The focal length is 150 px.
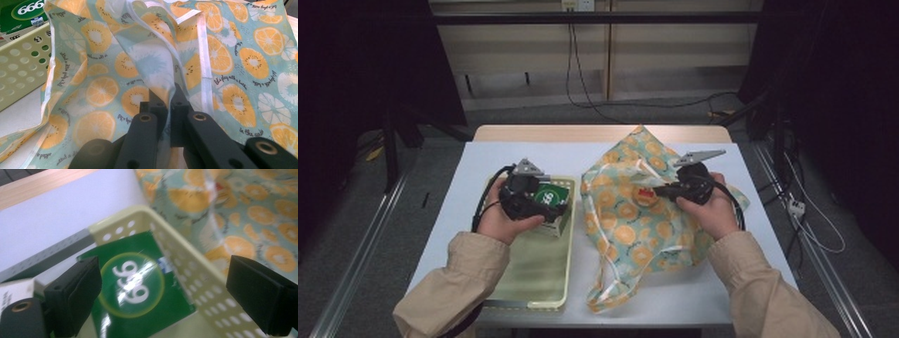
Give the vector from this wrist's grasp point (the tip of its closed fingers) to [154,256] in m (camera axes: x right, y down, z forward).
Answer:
(-0.005, -0.005, 0.024)

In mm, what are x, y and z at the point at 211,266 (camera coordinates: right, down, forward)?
(55, 11, 132)

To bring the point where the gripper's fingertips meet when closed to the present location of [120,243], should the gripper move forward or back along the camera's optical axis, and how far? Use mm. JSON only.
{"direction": "forward", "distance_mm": 29}

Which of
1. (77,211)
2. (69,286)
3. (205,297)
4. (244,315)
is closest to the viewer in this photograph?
(69,286)

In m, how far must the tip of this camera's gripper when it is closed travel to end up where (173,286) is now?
0.03

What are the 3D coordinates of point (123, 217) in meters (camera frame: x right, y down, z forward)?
(-0.026, -0.037, 0.156)

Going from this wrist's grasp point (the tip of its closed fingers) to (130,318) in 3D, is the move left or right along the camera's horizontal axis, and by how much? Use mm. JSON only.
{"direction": "left", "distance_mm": 23}

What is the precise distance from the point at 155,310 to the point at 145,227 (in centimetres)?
9.6

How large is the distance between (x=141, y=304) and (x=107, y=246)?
60mm

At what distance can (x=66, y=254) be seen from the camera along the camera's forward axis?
5.46 inches

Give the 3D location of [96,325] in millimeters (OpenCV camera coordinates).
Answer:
(-38, 52, 110)

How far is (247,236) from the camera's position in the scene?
252mm

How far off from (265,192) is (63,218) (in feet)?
1.29

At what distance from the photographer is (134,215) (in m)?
0.16

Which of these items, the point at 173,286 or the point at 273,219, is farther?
the point at 273,219

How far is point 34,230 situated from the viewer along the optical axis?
0.24 m

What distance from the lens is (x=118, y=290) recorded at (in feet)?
0.40

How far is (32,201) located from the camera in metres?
0.27

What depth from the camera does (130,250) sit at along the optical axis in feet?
0.46

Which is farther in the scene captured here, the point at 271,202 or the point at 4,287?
the point at 271,202

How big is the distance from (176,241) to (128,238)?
1.84 inches

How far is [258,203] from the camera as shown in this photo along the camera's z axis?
0.29 metres

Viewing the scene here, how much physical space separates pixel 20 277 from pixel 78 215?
164mm

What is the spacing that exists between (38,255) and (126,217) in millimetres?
85

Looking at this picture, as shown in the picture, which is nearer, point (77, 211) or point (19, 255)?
point (19, 255)

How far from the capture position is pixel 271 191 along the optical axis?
31.2 cm

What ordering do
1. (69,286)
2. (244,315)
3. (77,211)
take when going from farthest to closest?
(77,211)
(244,315)
(69,286)
